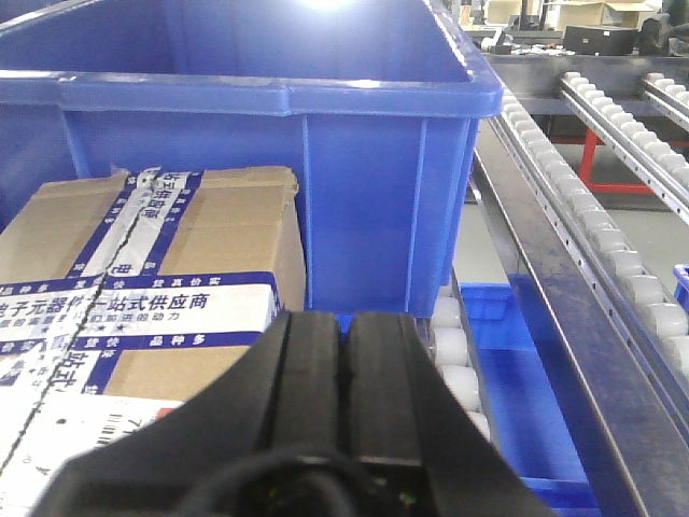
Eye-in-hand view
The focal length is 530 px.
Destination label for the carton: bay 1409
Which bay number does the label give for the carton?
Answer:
The label gives bay 1409.
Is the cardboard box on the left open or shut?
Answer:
Taped shut
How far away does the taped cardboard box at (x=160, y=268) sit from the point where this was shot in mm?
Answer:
268 mm
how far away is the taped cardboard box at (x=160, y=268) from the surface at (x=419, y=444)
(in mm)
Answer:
218 mm
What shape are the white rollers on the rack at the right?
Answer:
Short cylinders
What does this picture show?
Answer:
A dark gripper points toward a cardboard box with printed tape and blue plastic bins, beside metal racks lined with white rollers.
